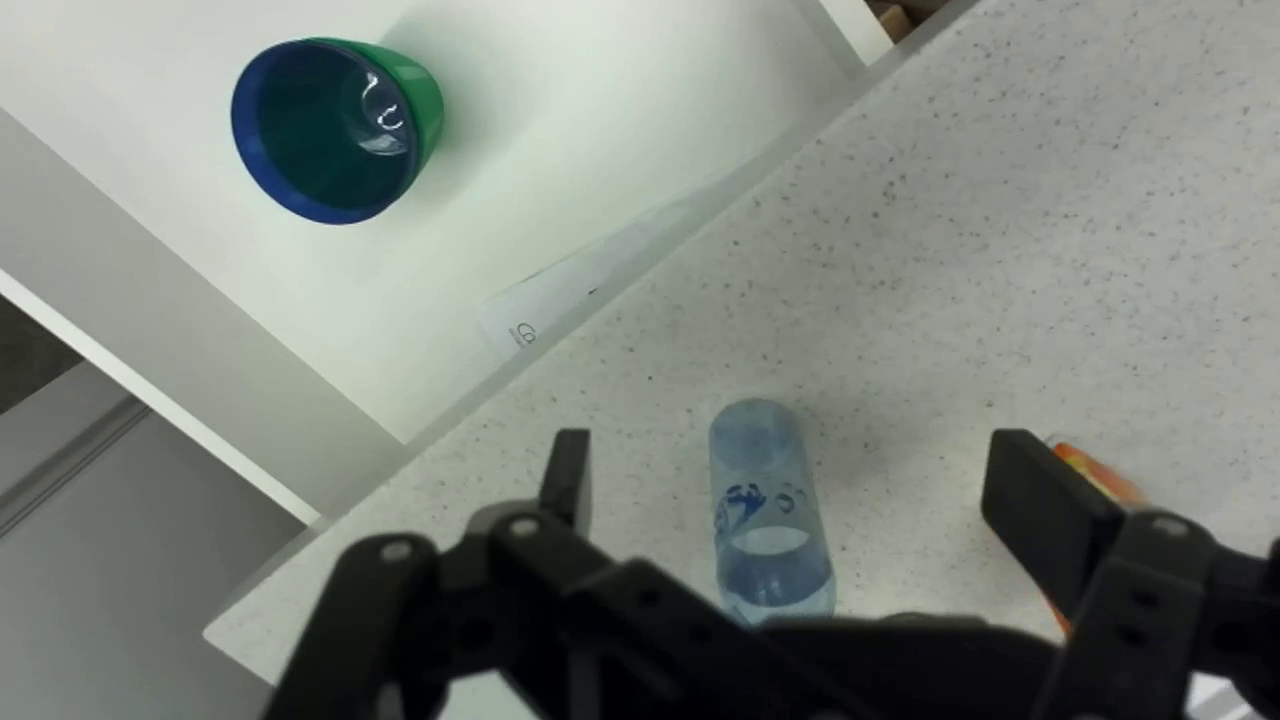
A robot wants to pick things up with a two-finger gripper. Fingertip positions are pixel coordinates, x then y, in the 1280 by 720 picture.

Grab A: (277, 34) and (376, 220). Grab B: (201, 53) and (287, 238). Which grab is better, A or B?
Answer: A

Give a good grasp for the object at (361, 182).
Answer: [[354, 17], [440, 180]]

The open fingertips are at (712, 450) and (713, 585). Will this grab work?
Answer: No

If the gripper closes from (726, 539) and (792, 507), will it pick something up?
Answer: No

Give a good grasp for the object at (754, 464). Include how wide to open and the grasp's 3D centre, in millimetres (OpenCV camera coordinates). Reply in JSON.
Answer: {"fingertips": [[692, 528], [845, 514]], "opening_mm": 51, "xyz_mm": [42, 53, 245]}

